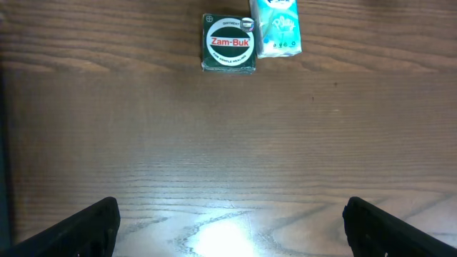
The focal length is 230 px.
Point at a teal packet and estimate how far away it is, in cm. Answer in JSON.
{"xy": [275, 13], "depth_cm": 26.7}
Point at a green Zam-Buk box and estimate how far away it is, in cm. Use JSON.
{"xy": [229, 46], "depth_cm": 27.0}
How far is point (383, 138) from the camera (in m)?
0.324
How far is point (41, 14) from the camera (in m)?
0.267
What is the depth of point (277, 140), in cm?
30.5
